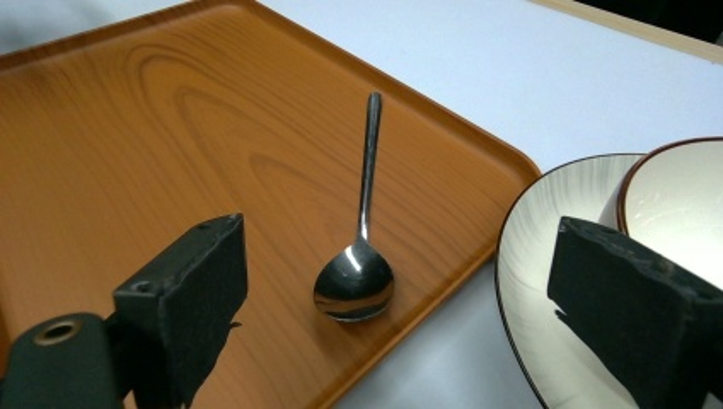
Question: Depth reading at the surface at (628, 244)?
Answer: Around 3in.

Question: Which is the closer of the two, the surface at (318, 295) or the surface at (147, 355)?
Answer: The surface at (147, 355).

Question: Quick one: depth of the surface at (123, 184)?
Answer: Around 9in.

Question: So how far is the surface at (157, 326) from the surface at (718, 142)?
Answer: Around 8in.

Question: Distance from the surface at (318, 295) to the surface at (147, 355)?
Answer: Around 4in.

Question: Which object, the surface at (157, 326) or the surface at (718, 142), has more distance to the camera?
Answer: The surface at (718, 142).

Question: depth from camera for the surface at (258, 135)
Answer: Around 10in.

